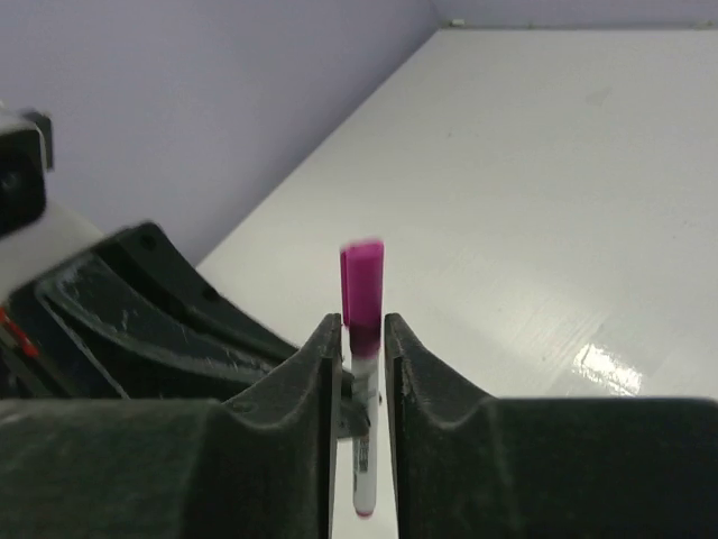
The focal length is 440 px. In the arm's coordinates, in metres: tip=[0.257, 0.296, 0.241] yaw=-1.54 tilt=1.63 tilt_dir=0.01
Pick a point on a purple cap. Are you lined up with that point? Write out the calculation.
Purple cap: pixel (362, 257)
Going straight down, the gripper lands at: (362, 322)
Gap right in the picture: about 0.014 m
Gap up in the picture: about 0.003 m
Picture right, in the arm's axes = (cos(yaw), sin(yaw)) = (cos(-1.54), sin(-1.54)) = (0.031, -1.000)
Picture up, in the arm's axes = (-sin(yaw), cos(yaw)) = (1.000, 0.031)
Move = gap right * picture right + gap up * picture up = 0.014 * (0.031, -1.000) + 0.003 * (1.000, 0.031) = (0.003, -0.014) m
New position = tip + move = (0.257, 0.296) + (0.003, -0.014) = (0.260, 0.282) m
Distance to move = sqrt(0.003^2 + (-0.014)^2) = 0.014 m
Lined up (within 0.02 m)? 0.014 < 0.02, so yes
